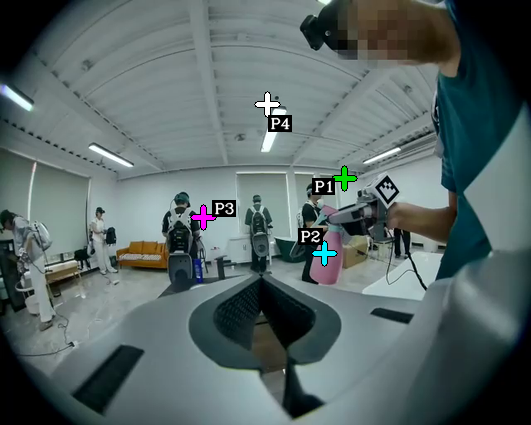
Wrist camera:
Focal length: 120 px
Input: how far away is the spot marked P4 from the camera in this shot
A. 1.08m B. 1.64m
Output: B
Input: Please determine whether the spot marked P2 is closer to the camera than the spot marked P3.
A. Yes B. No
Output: A
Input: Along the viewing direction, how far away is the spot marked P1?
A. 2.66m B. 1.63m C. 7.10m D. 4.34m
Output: D
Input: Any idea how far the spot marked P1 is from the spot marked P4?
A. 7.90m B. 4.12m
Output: B
